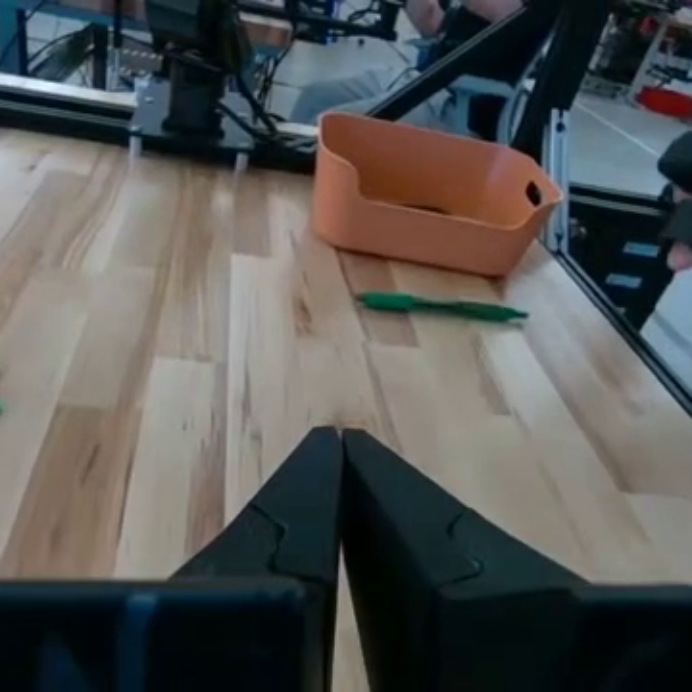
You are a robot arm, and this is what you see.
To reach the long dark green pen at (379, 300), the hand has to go right.
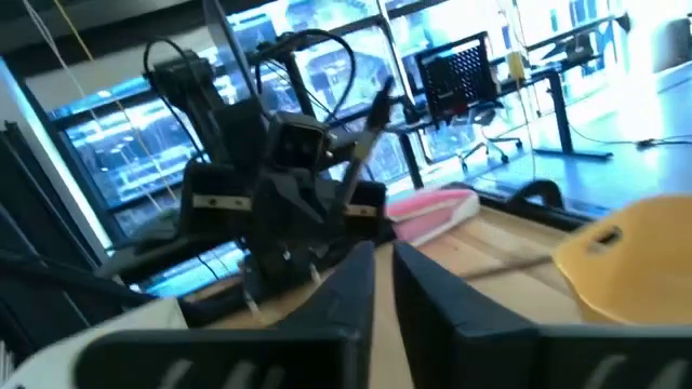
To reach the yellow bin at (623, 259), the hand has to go right.
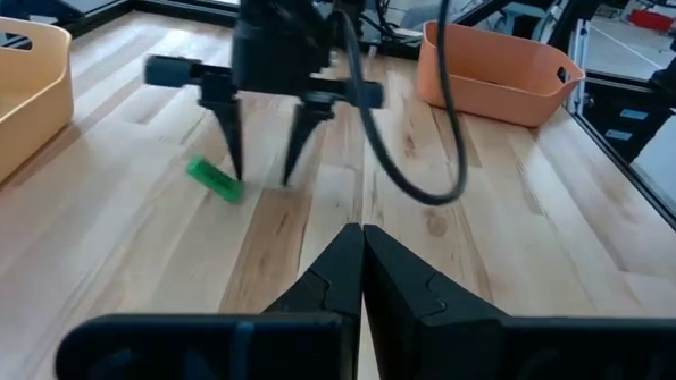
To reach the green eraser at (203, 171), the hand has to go left.
